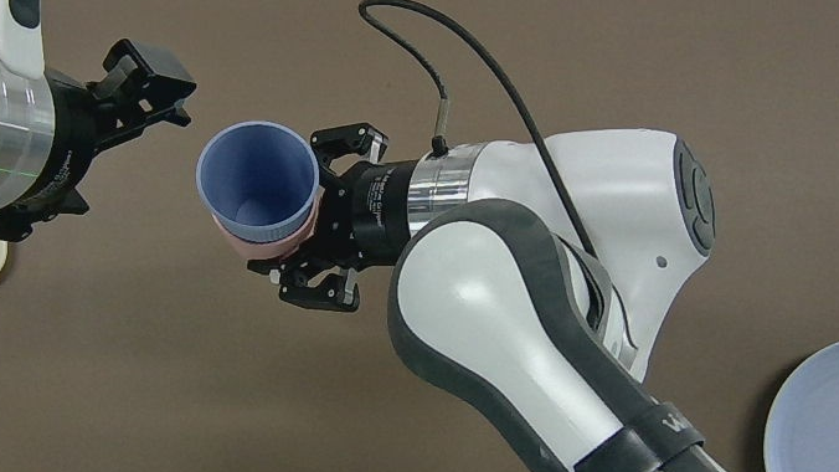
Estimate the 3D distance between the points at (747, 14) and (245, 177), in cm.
57.3
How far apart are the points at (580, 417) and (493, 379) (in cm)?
4.4
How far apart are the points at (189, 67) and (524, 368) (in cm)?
61.7
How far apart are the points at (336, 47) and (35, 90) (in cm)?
54.4
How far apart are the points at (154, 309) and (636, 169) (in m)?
0.539
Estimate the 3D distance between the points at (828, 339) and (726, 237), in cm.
14.0
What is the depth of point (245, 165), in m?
0.643
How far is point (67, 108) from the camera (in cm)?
41.8
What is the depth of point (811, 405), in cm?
83.7
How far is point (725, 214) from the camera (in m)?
0.866
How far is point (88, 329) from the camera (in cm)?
85.1
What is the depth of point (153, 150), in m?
0.875
